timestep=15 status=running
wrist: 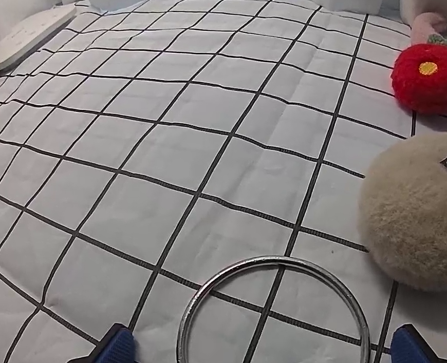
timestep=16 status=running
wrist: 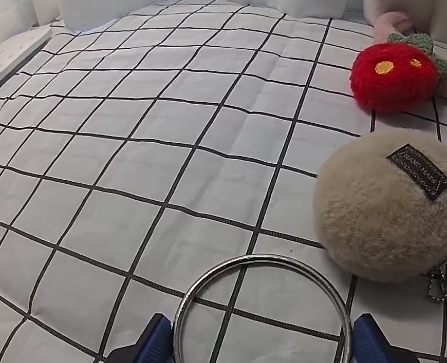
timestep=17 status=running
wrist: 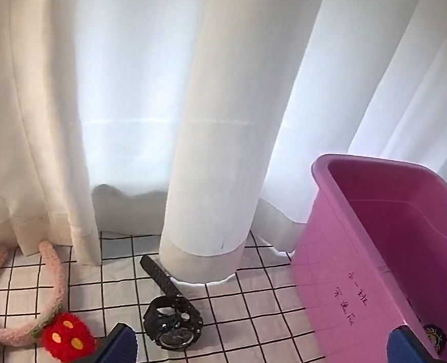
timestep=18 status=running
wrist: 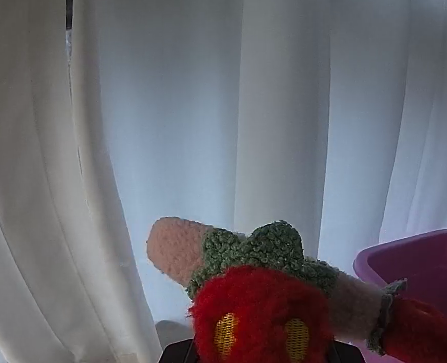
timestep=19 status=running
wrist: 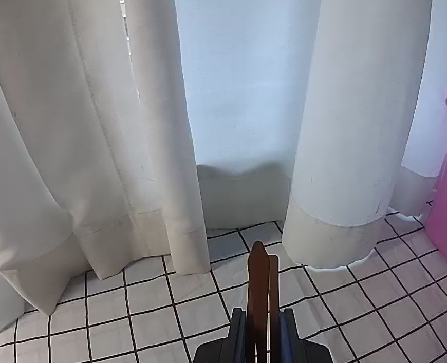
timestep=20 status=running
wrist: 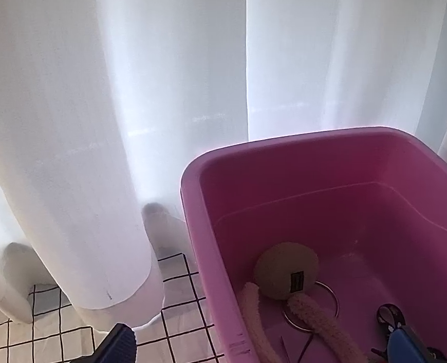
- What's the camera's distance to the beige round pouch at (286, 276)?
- Approx. 33.3 centimetres
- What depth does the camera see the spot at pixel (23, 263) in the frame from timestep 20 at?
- Approx. 36.4 centimetres
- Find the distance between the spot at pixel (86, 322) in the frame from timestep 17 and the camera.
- Approx. 34.0 centimetres
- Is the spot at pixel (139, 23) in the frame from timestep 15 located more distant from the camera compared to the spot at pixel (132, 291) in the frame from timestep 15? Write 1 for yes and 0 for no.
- 1
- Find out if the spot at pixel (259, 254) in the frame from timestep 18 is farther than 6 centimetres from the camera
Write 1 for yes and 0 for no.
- 1
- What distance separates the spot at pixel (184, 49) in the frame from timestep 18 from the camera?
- Approx. 29.8 centimetres
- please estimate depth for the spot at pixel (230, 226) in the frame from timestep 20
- Approx. 30.9 centimetres
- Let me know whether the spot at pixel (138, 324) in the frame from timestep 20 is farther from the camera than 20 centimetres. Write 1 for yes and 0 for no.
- 1
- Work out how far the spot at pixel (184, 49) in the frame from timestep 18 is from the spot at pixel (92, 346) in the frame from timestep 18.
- Approx. 36.5 centimetres
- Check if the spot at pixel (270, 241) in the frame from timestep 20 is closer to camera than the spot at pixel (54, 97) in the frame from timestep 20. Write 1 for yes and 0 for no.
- 0
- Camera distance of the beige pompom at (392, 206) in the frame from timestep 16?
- Approx. 9.9 centimetres
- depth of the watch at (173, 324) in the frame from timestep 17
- Approx. 31.0 centimetres
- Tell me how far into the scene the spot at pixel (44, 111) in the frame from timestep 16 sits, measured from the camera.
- Approx. 23.5 centimetres
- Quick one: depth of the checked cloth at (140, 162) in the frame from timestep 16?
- Approx. 17.8 centimetres
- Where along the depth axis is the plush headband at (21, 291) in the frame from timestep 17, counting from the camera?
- Approx. 35.0 centimetres
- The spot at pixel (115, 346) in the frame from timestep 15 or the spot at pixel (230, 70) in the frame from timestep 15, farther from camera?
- The spot at pixel (230, 70) in the frame from timestep 15
